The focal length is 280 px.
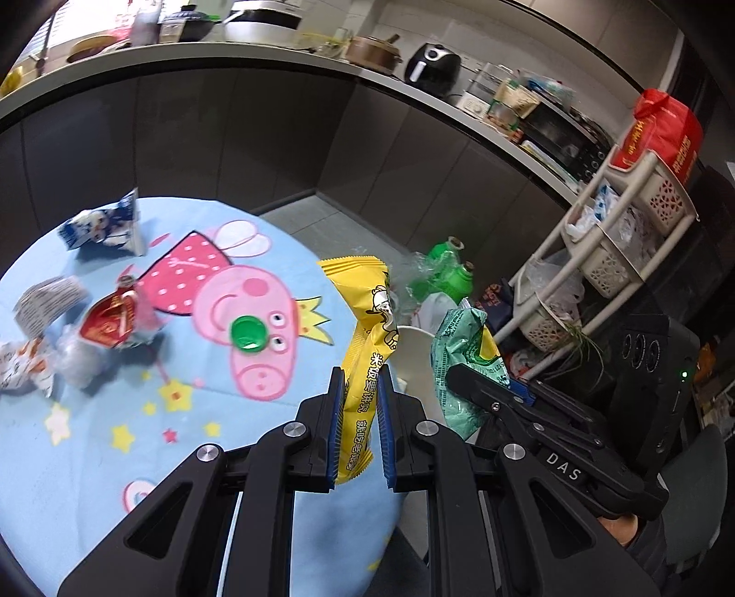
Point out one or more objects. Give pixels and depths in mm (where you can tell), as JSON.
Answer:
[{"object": "red wrapper", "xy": [112, 321]}, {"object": "yellow snack wrapper", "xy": [367, 348], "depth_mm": 120}, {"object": "white basket shelf", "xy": [611, 239]}, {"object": "blue cartoon tablecloth", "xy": [92, 436]}, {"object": "green bottle cap", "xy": [248, 332], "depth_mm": 254}, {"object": "long dark kitchen counter", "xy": [275, 55]}]

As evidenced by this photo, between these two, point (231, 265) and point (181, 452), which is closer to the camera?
point (181, 452)

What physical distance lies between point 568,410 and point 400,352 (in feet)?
1.245

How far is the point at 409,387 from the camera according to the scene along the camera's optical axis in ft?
1.874

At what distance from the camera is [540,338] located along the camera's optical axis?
75.7 centimetres

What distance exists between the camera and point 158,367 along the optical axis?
0.199 metres

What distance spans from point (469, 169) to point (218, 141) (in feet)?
3.263

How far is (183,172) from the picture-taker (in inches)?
28.02

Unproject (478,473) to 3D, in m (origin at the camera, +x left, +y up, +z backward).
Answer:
(-0.032, -0.045, -0.063)

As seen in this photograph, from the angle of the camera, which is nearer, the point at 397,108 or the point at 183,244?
the point at 183,244

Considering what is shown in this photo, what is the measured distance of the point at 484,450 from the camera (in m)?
0.072

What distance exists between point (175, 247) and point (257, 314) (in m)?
0.142

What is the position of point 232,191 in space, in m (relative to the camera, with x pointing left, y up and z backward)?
(0.516, 0.472, -0.983)

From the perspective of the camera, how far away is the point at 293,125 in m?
0.979

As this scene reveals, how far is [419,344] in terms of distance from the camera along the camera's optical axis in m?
0.499

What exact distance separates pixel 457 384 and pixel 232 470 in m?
0.140

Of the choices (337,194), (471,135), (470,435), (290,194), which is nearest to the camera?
(470,435)

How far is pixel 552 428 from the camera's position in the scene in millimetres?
113
